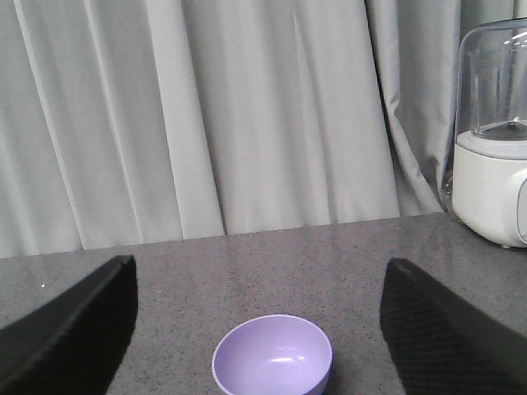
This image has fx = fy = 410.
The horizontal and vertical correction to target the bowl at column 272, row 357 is 1.6 cm right and 30.9 cm down.
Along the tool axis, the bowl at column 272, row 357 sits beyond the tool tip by 29.3 cm.
